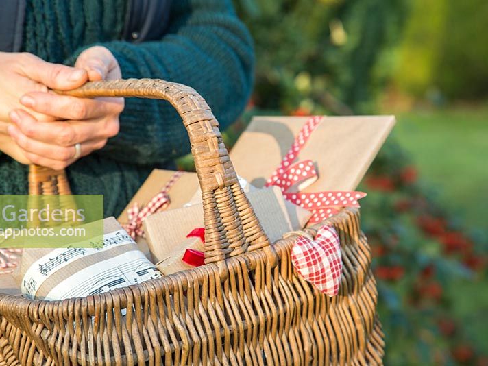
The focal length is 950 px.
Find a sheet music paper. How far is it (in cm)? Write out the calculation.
Position in the image: (66, 259)
Edge pixels: (21, 282), (125, 232)
Span in pixels = √((125 − 21)² + (282 − 232)²) = 115 px
True span ≈ 12.9 cm
Distance = focal length × true span ÷ span in pixels = 950 × 12.9 ÷ 115 = 106.6 cm
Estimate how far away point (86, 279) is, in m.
1.03
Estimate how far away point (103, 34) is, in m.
1.35
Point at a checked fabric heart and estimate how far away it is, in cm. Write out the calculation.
Position in the image: (319, 260)
Edge pixels: (316, 232), (328, 295)
Span in pixels = √((328 − 316)² + (295 − 232)²) = 64 px
True span ≈ 7.3 cm
Distance = focal length × true span ÷ span in pixels = 950 × 7.3 ÷ 64 = 108.4 cm
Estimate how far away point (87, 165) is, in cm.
135.0
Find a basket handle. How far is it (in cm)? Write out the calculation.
Position in the image: (208, 163)
Edge pixels: (114, 81), (274, 262)
Span in pixels = √((274 − 114)² + (262 − 81)²) = 242 px
True span ≈ 26.5 cm
Distance = focal length × true span ÷ span in pixels = 950 × 26.5 ÷ 242 = 104.0 cm
